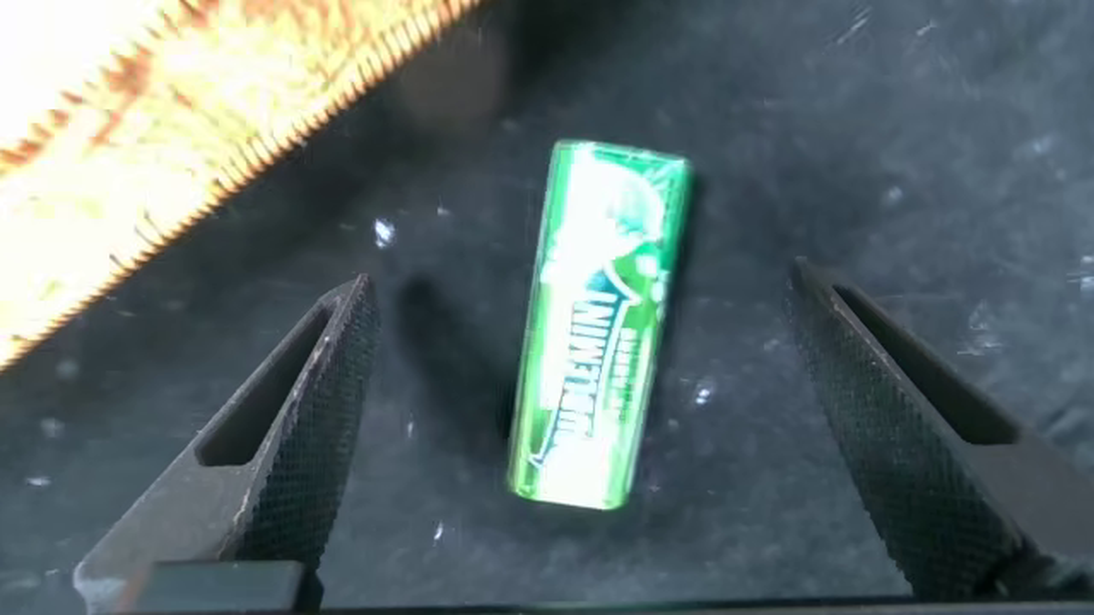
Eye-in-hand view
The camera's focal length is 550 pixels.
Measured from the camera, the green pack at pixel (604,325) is 120 mm away.
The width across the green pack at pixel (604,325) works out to 30 mm.
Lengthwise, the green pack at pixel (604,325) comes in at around 80 mm.
